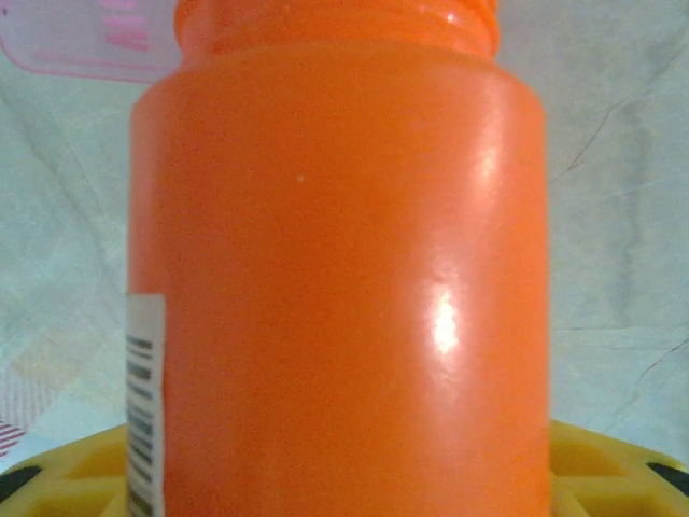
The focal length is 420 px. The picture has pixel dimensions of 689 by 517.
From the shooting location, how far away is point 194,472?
0.05m

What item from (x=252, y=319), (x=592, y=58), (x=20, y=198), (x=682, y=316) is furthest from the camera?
(x=20, y=198)

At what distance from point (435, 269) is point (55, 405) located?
1.378ft

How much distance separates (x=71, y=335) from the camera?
247mm

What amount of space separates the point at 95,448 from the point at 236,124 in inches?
2.21

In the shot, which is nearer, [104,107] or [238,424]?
[238,424]

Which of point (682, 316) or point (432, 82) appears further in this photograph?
point (682, 316)

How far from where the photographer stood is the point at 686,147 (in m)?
0.09

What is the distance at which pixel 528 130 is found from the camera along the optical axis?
2.11 inches

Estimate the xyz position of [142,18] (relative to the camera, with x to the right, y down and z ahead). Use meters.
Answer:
(-0.048, -0.059, 0.103)

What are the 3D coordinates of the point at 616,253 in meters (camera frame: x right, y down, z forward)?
(0.070, -0.002, 0.106)

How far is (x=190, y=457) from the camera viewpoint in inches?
1.89

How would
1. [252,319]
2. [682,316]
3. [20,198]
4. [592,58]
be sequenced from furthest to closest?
[20,198] → [682,316] → [592,58] → [252,319]

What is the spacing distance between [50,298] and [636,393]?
0.27 metres

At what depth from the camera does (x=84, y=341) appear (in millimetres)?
247

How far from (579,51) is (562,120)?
14 mm

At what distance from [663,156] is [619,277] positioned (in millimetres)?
35

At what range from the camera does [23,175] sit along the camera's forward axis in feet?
0.52

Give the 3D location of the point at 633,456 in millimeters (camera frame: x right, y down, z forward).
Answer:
(44, 29, 63)

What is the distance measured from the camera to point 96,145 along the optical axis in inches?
5.38

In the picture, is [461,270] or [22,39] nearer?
[461,270]

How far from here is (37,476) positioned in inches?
2.32

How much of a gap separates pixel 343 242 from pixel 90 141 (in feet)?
0.42
